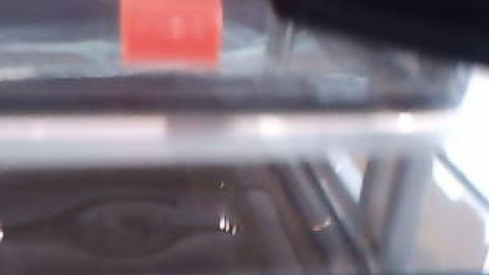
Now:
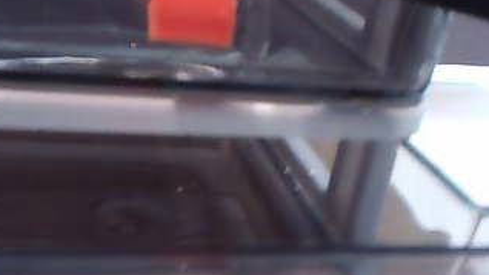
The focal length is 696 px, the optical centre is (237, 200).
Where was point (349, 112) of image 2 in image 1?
[371, 124]
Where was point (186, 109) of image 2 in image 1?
[179, 133]
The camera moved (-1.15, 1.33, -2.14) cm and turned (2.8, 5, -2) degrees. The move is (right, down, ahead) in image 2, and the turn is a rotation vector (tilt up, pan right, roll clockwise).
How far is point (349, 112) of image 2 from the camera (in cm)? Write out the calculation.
In image 1: (371, 124)
Lens distortion: small
Without the rotation = (371, 124) rotated by (-2.8, -5, 2) degrees = (310, 163)
Shift in y = 163 - 112 = 51 px
Pixels from centre = 163 - 200 = -37 px
Depth = (focal length * move down - pixels from centre * move ahead) / shift = (696 * 1.33 - (-37) * (-2.14)) / 51 = (925.68 - 79.18) / 51 = 846.5 / 51 = 16.6 cm
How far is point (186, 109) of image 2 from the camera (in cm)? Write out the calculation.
In image 1: (179, 133)
Lens distortion: small
Without the rotation = (179, 133) rotated by (-2.8, -5, 2) degrees = (119, 164)
Shift in x = 119 - 186 = -67 px
Pixels from centre = 119 - 237 = -118 px
Depth = (focal length * move right - pixels from centre * move ahead) / shift = (696 * (-1.15) - (-118) * (-2.14)) / (-67) = (-800.4 - 252.52) / (-67) = -1052.92 / (-67) = 15.7 cm
